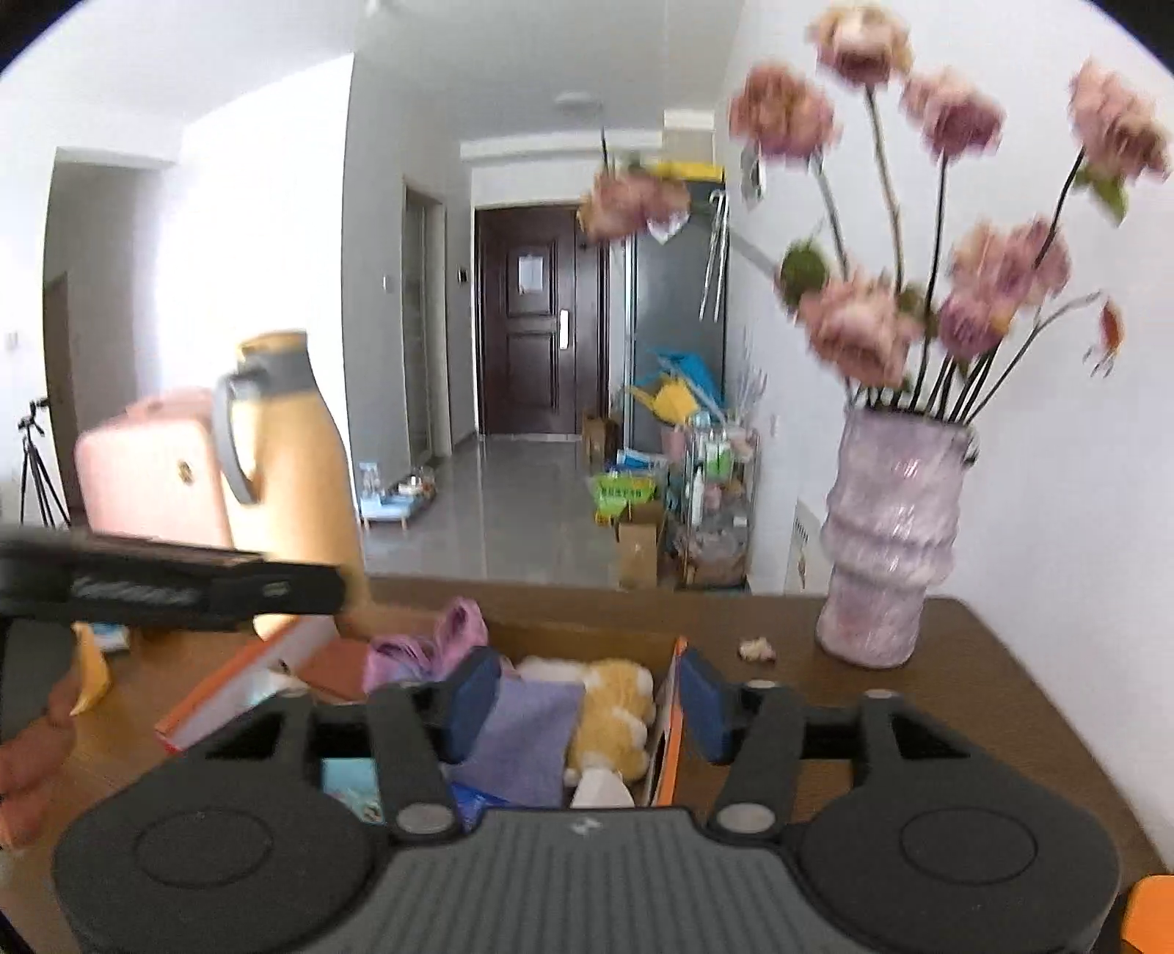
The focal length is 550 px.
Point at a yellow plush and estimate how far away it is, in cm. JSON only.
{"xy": [609, 740], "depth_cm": 33.4}
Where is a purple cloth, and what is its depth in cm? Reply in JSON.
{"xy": [393, 657], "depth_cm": 38.1}
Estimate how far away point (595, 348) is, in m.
4.519
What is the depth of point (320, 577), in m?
0.185
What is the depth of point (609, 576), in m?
2.387
